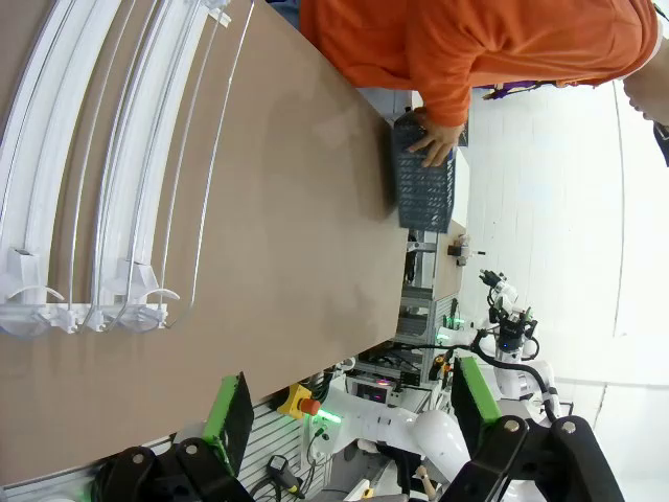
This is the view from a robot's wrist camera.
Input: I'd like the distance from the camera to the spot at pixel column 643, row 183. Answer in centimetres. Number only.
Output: 347.4
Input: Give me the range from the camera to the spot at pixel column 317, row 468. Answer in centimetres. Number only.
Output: 106.3
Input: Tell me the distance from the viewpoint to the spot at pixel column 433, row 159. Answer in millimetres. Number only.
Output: 803
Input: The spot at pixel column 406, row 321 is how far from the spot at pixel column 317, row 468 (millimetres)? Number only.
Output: 1970
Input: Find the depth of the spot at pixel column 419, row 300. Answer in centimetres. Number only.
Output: 286.9
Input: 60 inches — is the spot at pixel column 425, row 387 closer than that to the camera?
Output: nope
